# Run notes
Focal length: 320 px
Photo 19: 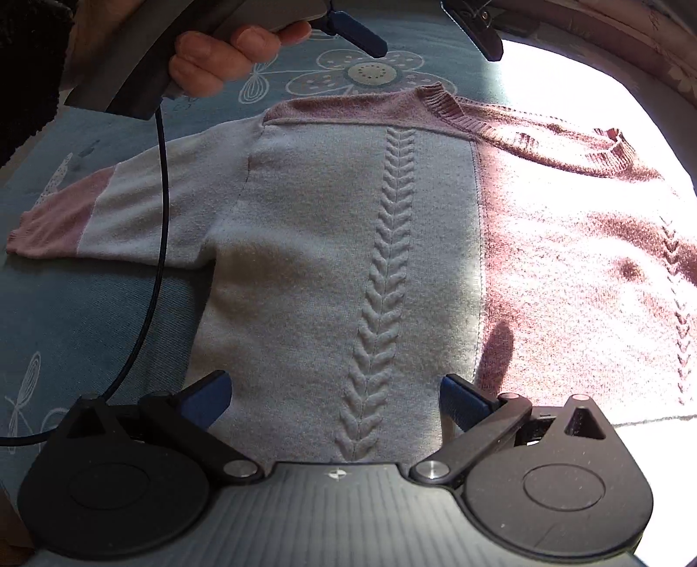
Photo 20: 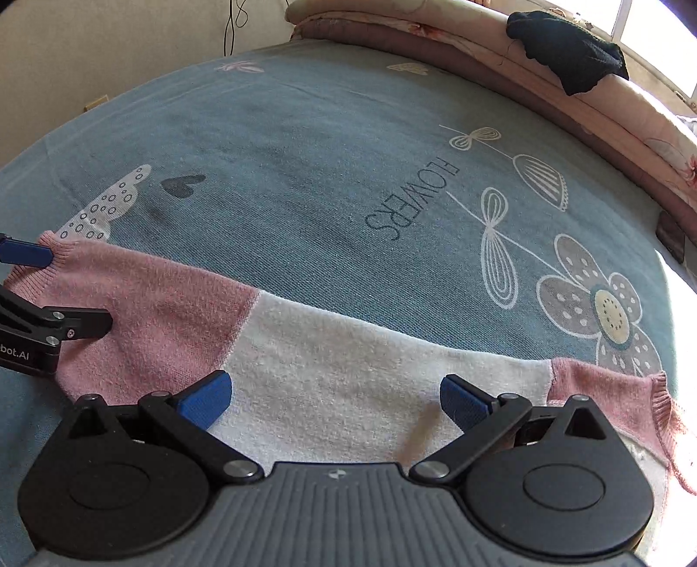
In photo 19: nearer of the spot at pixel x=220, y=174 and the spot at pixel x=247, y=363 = spot at pixel x=247, y=363
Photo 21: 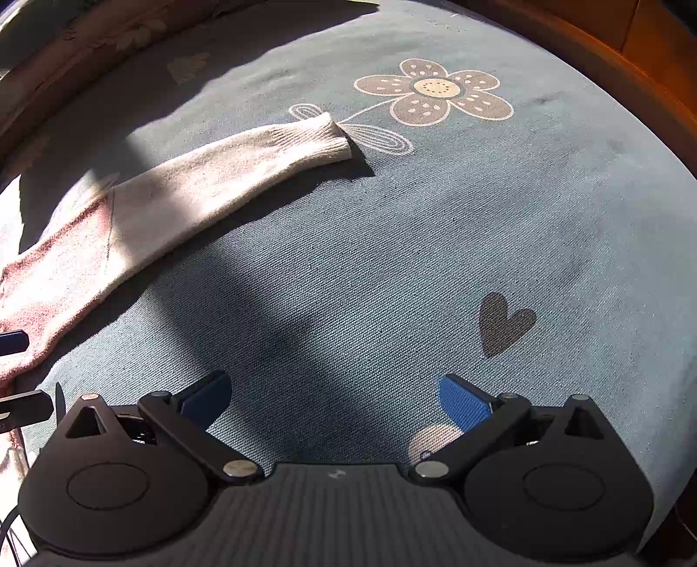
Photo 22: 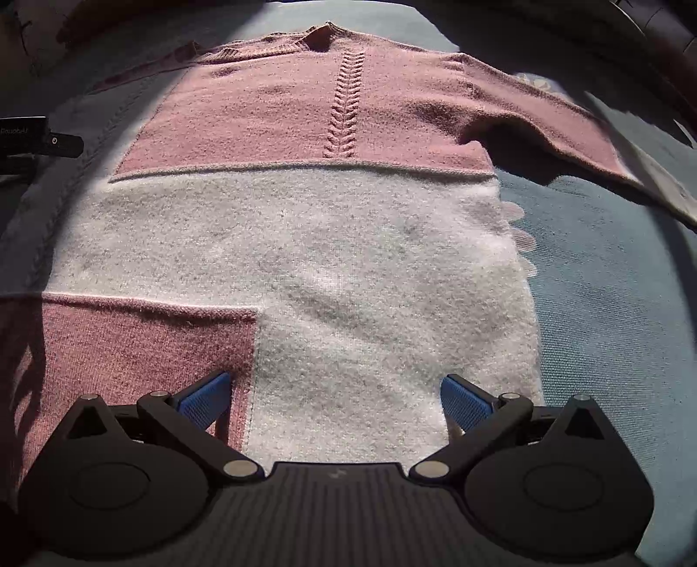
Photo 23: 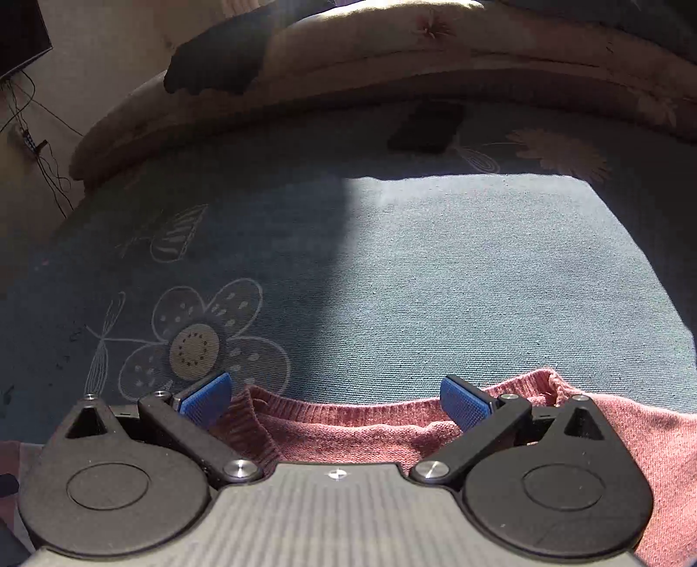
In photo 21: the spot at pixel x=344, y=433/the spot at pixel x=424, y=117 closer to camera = spot at pixel x=344, y=433
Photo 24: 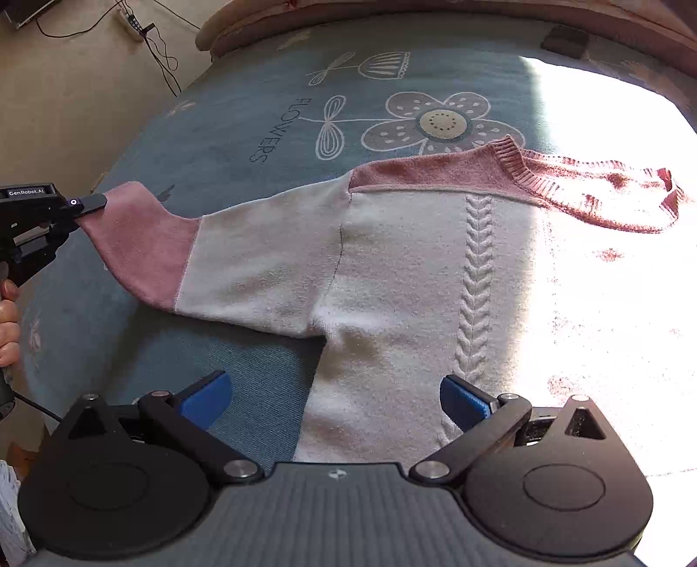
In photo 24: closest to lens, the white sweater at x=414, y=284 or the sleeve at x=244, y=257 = white sweater
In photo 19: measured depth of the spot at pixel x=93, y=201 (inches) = 10.1
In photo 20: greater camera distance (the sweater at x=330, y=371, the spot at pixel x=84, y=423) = sweater at x=330, y=371
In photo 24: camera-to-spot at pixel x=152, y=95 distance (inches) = 40.8
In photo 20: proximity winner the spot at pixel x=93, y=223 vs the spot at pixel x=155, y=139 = spot at pixel x=93, y=223
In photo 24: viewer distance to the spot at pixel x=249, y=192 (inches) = 13.7
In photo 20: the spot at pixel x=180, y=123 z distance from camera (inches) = 12.3
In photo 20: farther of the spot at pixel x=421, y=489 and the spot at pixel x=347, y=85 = spot at pixel x=347, y=85
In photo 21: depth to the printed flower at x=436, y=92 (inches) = 10.6
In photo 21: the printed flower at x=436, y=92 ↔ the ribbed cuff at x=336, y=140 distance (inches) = 5.5
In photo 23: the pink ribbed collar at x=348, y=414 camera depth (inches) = 7.6
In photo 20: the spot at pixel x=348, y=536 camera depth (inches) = 1.6
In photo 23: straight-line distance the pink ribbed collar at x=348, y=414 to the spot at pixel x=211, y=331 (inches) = 5.5
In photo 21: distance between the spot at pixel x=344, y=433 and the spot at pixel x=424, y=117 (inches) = 10.2
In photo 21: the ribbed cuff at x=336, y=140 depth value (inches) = 8.9
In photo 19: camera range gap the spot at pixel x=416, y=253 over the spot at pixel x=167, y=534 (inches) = 5.7
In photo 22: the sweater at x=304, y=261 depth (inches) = 6.7
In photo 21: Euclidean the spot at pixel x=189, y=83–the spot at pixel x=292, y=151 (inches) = 10.2
